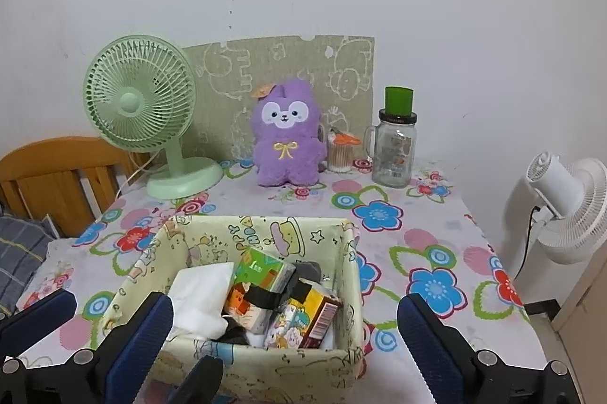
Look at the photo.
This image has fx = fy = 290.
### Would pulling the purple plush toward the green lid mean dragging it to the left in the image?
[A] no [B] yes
A

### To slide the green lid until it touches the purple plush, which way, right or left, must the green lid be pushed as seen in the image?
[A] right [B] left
B

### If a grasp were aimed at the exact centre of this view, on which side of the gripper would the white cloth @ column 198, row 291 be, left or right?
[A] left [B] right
A

